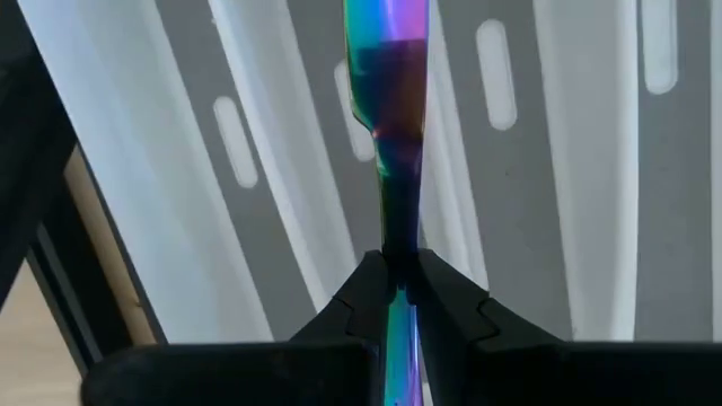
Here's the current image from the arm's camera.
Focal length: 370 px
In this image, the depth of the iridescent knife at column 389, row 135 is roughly 8.5 centimeters.
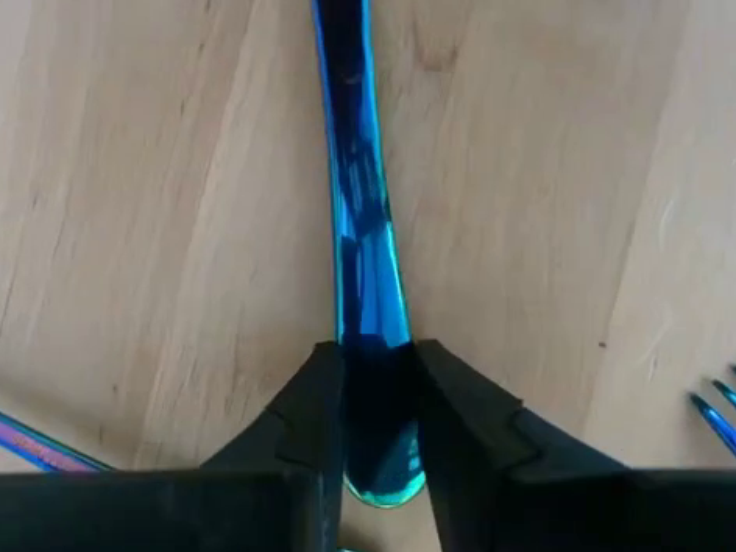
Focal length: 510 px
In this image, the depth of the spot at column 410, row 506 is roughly 9.5 centimeters.
